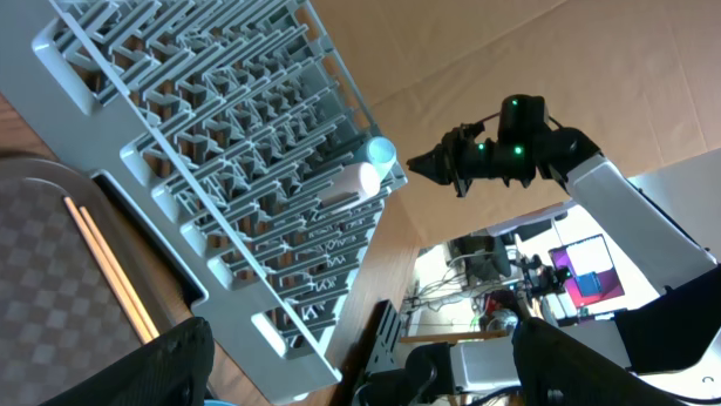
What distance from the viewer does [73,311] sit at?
0.297m

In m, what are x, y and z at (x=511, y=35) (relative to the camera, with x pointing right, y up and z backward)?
(0.319, 0.353, -0.794)

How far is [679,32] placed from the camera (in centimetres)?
71.0

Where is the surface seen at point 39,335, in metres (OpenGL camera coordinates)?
(-0.231, -0.095, -0.274)

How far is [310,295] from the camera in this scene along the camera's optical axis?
1.740 ft

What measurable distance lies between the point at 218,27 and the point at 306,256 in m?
0.357

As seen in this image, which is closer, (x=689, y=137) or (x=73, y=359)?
(x=73, y=359)

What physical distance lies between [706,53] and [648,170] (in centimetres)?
24.1

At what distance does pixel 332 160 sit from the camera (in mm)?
679

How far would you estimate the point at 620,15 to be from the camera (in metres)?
0.725

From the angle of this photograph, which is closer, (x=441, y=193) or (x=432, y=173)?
(x=432, y=173)

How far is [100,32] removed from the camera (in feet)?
1.283

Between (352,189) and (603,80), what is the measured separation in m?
0.597

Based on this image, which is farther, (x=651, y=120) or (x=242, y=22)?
(x=651, y=120)

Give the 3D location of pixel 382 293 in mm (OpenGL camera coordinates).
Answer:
(44, -179, -750)

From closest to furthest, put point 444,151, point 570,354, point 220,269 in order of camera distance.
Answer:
point 570,354
point 220,269
point 444,151

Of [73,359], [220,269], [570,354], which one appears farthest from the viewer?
[220,269]

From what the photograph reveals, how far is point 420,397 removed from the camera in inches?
19.63

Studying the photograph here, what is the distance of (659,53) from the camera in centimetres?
73.1

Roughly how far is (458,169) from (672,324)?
12.63 inches

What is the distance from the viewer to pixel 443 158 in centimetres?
59.1

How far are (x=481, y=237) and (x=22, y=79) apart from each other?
353.2cm

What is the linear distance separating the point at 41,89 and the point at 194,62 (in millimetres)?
186
